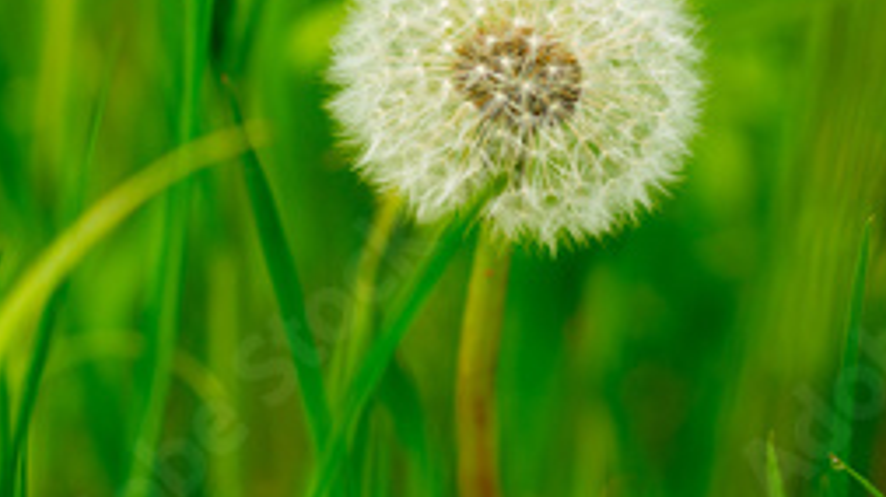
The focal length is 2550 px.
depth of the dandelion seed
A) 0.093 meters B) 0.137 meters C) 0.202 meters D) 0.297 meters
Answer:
D
